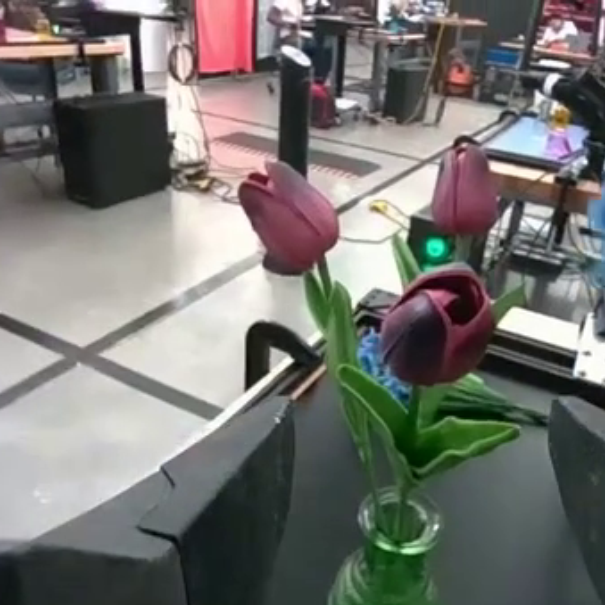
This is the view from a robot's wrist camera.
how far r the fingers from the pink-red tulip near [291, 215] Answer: 0.153 m
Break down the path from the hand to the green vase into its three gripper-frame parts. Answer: 0.007 m to the left; 0.217 m down; 0.176 m forward
